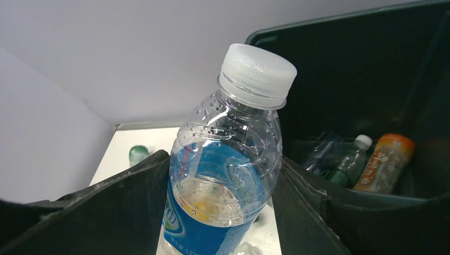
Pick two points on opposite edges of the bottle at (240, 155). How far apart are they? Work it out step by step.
True size: about 5.8 cm
Opposite edges: (173, 144), (281, 162)
Apparent size = sqrt((281 - 173)^2 + (162 - 144)^2) = 109 px
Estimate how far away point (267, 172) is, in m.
0.114
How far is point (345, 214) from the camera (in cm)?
5.7
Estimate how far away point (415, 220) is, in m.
0.040
